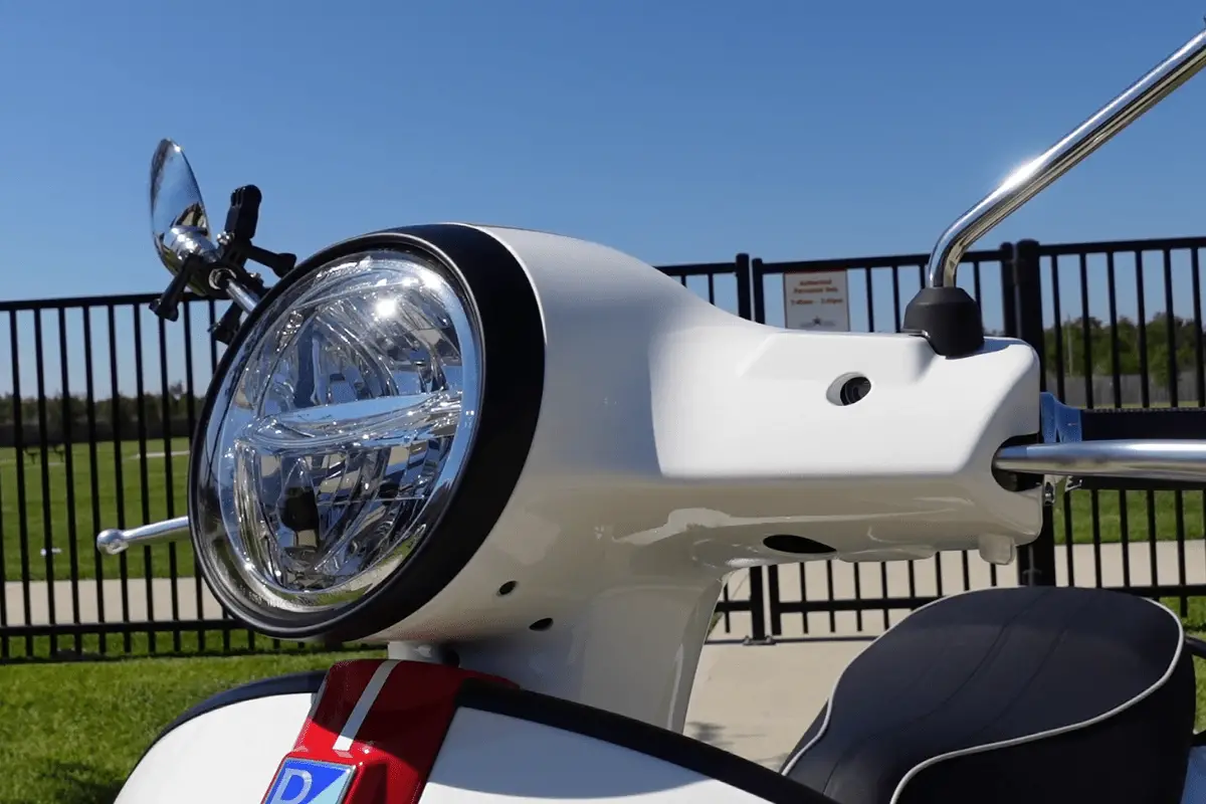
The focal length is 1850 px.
object width the black headlight bezel:
184 mm
max dimension of the headlight lens:
170 mm
closer one (the black headlight bezel, the chrome lever at pixel 143,536):
the black headlight bezel
